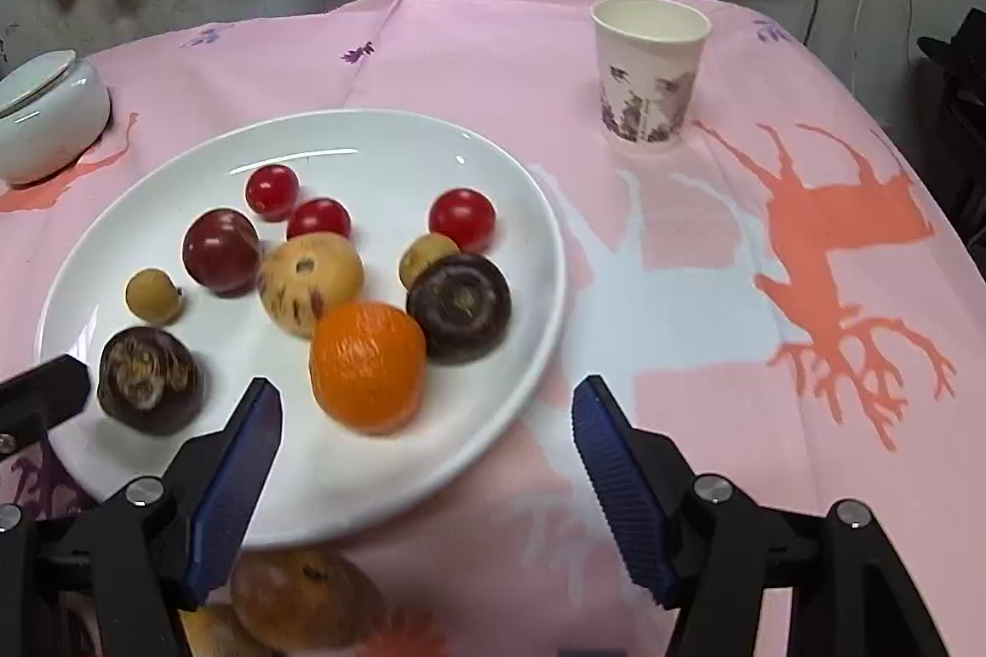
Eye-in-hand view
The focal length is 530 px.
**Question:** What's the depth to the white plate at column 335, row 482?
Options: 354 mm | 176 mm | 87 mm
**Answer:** 176 mm

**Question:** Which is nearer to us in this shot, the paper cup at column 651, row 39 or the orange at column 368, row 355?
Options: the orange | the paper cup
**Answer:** the orange

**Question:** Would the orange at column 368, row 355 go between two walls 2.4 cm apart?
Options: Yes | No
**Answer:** No

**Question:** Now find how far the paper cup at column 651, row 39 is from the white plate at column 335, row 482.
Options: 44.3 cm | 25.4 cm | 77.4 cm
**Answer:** 25.4 cm

